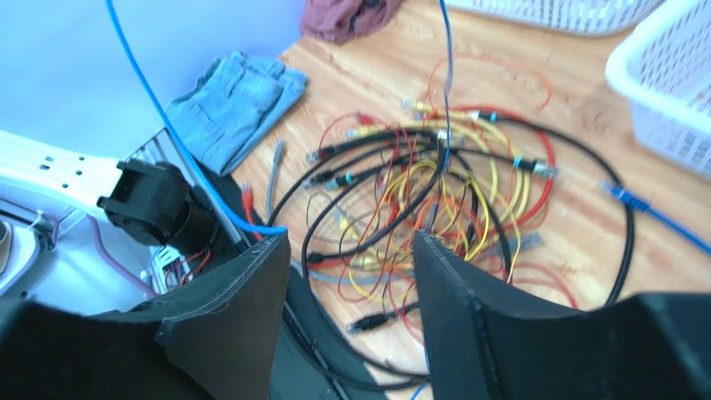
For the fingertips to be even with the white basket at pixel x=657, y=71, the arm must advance 8.7 inches.
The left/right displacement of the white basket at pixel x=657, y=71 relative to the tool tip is 11.3 inches to the right.
